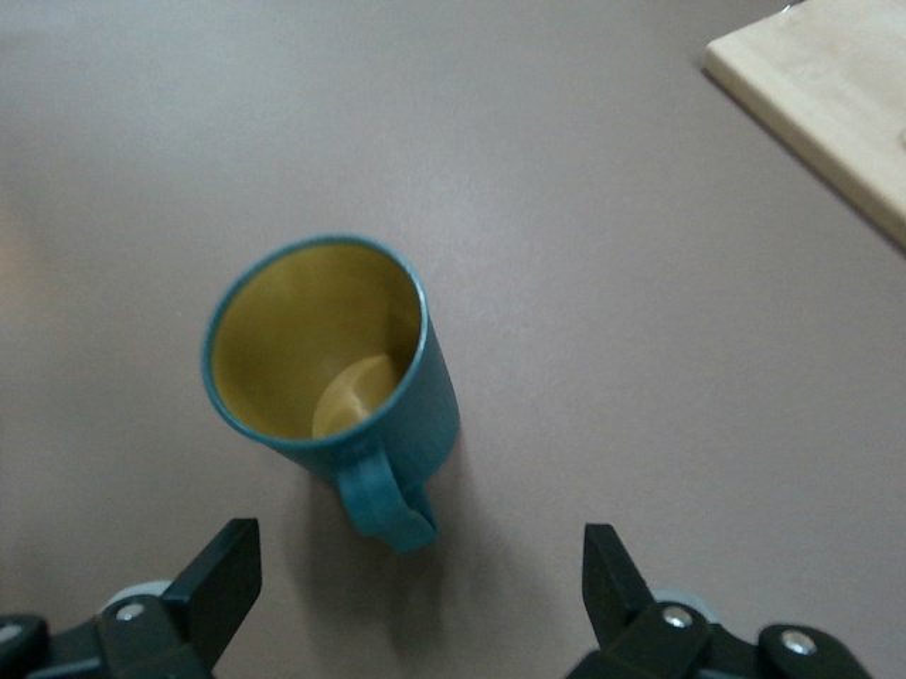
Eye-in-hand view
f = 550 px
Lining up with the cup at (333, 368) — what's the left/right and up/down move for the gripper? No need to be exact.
Left by 0.05 m, then up by 0.04 m.
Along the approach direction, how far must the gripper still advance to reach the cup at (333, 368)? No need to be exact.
About 0.11 m.
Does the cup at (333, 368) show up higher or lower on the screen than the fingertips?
Higher.
